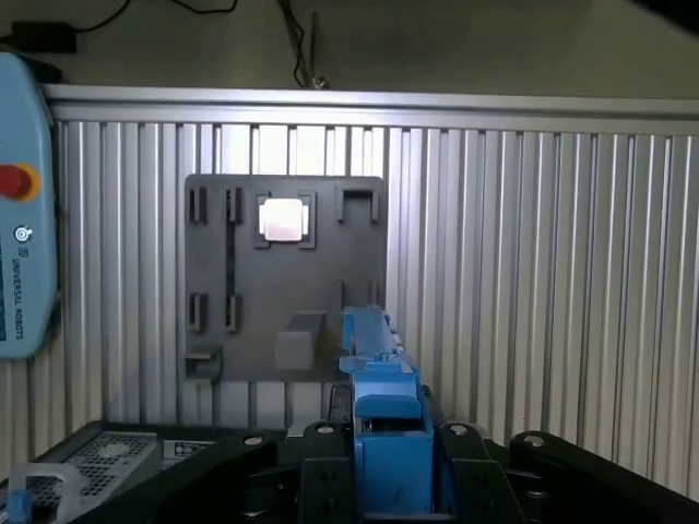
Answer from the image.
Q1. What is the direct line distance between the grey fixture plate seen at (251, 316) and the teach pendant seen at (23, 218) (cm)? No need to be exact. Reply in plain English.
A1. Around 24 centimetres.

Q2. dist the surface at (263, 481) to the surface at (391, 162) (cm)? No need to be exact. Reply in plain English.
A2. Roughly 39 centimetres.

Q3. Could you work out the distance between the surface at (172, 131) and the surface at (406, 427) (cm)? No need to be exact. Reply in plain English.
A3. approx 43 centimetres

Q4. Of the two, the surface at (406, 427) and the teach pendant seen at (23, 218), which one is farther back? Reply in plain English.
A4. Looks like the teach pendant seen at (23, 218).

